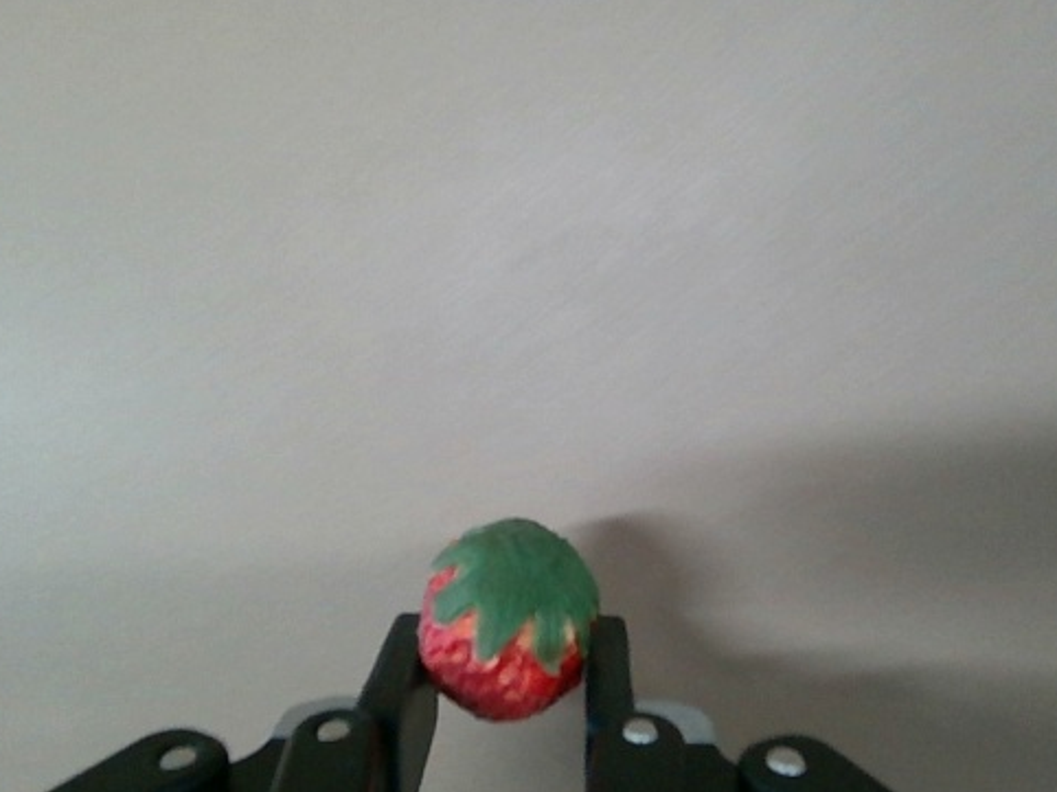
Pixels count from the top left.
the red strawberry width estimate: 1.1 in.
